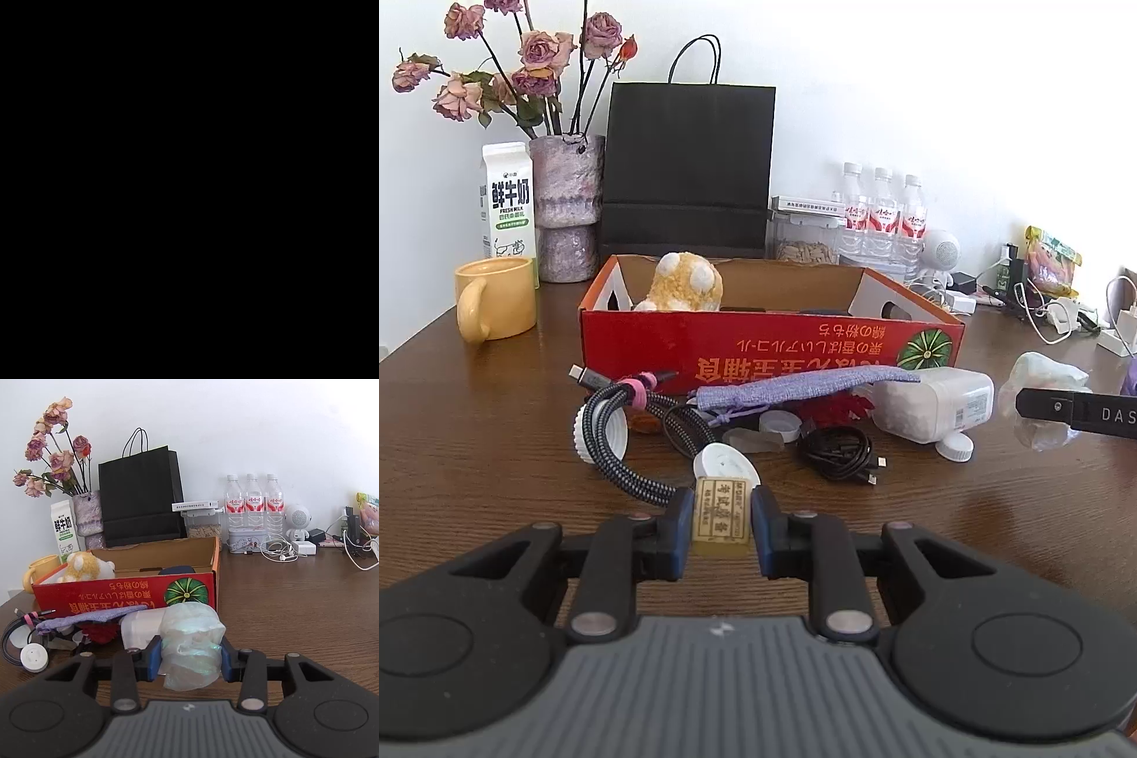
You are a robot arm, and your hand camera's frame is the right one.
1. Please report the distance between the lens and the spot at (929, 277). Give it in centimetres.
roughly 80.2 centimetres
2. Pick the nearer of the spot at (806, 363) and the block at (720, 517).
the block at (720, 517)
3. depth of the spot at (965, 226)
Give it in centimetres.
roughly 81.3 centimetres
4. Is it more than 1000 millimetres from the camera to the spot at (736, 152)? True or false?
false
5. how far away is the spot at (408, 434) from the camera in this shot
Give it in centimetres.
roughly 24.9 centimetres
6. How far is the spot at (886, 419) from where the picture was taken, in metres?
roughly 0.310 metres
